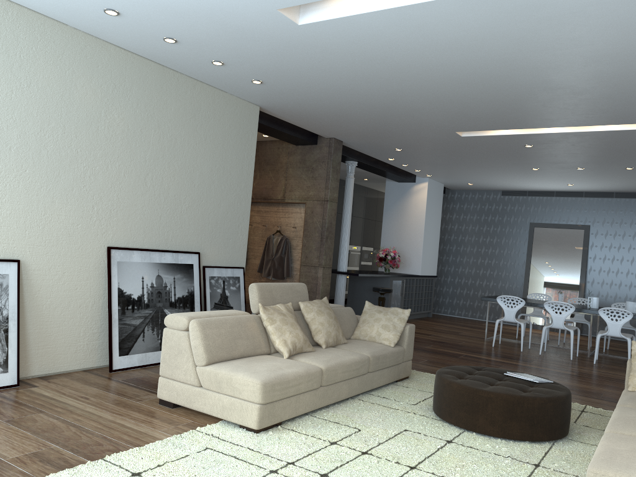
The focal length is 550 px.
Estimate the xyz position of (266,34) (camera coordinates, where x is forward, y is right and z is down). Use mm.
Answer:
(4510, -425, -1671)

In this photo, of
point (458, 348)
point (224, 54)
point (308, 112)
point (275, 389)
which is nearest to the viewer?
point (275, 389)

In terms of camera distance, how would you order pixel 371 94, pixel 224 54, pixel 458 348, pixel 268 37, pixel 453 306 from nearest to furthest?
pixel 268 37 → pixel 224 54 → pixel 371 94 → pixel 458 348 → pixel 453 306

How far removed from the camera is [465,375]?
4.52 meters

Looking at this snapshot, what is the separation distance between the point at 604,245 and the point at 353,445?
9.68 metres

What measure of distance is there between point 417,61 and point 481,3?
1.20 metres

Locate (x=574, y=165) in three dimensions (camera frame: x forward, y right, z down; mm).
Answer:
(8890, 4135, -1178)

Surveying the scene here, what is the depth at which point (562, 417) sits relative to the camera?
4072 mm

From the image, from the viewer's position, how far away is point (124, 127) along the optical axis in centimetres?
522

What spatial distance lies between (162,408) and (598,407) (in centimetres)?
407

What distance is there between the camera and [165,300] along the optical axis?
5640 mm

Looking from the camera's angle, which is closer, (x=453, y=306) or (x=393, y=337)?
(x=393, y=337)

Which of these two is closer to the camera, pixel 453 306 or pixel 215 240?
pixel 215 240

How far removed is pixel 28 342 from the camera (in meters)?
4.57

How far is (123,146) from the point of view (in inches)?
206

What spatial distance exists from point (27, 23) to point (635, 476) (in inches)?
199

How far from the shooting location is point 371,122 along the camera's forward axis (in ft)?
23.5

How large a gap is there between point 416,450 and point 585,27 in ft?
10.3

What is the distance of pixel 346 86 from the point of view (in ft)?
18.8

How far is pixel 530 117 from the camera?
20.6 ft

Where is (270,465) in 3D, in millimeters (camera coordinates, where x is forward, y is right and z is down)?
(3165, -273, 1304)

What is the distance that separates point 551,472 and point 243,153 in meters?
4.70

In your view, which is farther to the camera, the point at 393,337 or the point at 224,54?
the point at 393,337
